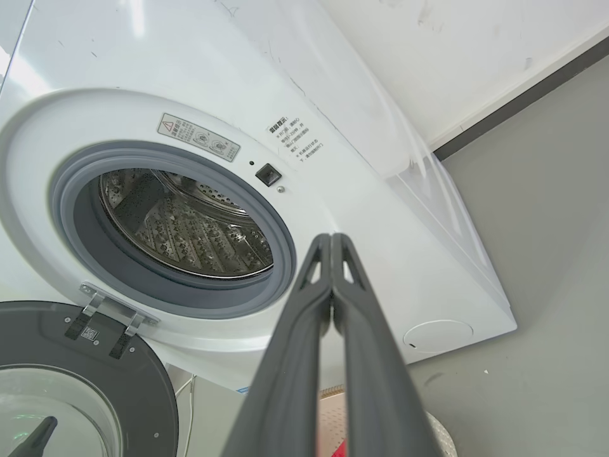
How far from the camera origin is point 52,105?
1.070ft

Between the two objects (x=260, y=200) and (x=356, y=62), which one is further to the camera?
(x=356, y=62)

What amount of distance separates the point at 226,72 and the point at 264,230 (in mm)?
198

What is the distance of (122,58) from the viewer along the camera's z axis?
0.274m

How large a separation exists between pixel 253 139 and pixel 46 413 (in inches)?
20.78

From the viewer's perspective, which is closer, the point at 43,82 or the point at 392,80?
the point at 43,82

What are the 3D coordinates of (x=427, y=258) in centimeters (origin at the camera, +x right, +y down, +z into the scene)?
(15.9, 3.8, 39.4)

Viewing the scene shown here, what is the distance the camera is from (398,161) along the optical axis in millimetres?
436

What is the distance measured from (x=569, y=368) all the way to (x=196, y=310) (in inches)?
23.90

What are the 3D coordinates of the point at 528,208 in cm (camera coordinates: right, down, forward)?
(48.0, -4.3, 62.8)

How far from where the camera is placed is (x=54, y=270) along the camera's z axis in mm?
531

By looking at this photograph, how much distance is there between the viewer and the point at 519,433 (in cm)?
42.6

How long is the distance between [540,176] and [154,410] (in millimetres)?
908

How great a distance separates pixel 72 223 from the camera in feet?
1.482

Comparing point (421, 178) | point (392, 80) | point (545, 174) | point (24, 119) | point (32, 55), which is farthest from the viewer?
point (392, 80)

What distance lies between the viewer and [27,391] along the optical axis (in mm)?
474

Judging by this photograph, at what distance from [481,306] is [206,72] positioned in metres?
0.471

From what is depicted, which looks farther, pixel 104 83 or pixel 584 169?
pixel 584 169

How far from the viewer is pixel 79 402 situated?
505 millimetres

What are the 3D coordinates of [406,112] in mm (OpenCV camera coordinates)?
(290, -335, 867)

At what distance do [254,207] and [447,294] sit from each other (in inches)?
11.81

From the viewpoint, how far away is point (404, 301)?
0.459 metres

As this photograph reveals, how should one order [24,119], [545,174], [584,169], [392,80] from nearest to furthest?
[24,119]
[584,169]
[545,174]
[392,80]
